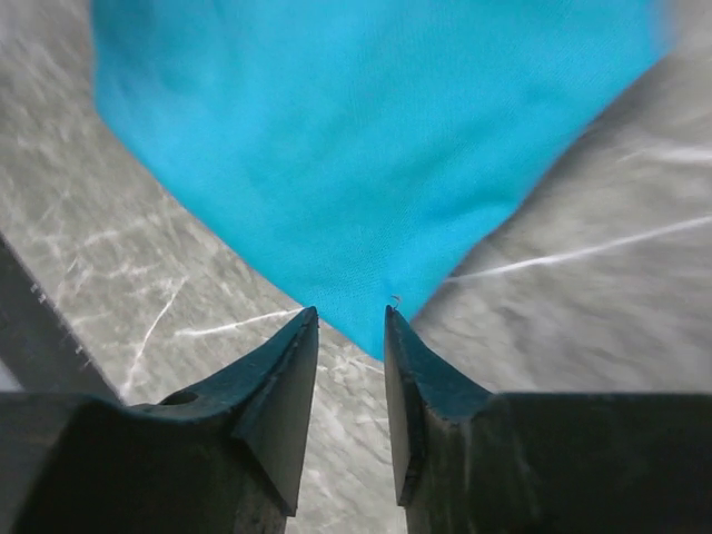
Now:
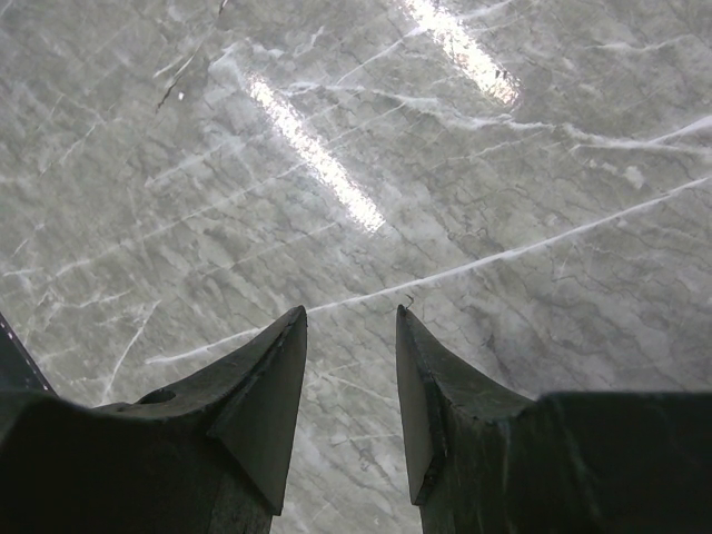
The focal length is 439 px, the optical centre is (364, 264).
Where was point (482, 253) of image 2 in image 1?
[520, 256]
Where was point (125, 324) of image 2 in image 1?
[154, 296]
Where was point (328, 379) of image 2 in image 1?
[356, 365]
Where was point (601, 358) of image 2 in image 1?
[633, 368]
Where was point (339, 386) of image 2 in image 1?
[366, 372]
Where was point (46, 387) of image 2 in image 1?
[80, 348]
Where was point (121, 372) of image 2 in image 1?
[152, 340]
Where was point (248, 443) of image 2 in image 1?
on the gripper
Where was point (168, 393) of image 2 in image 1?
on the gripper
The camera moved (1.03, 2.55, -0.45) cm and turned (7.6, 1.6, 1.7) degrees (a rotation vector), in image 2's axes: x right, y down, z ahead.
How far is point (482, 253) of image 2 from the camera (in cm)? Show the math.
In image 1: (520, 256)
Lens distortion: small
With the camera's turn undone = (520, 256) rotated by (-7.6, -1.6, -1.7) degrees = (508, 310)
Disparity in y = 310 - 253 = 57 px
Pixels from centre = 310 - 264 = 46 px
Depth = (focal length * move down - pixels from centre * move ahead) / disparity = (439 * 2.55 - 46 * (-0.45)) / 57 = (1119.45 - (-20.7)) / 57 = 1140.15 / 57 = 20.0 cm
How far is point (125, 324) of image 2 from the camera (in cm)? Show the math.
In image 1: (154, 296)
Lens distortion: small
With the camera's turn undone = (154, 296) rotated by (-7.6, -1.6, -1.7) degrees = (136, 363)
Disparity in y = 363 - 324 = 39 px
Pixels from centre = 363 - 264 = 99 px
Depth = (focal length * move down - pixels from centre * move ahead) / disparity = (439 * 2.55 - 99 * (-0.45)) / 39 = (1119.45 - (-44.55)) / 39 = 1164 / 39 = 29.8 cm
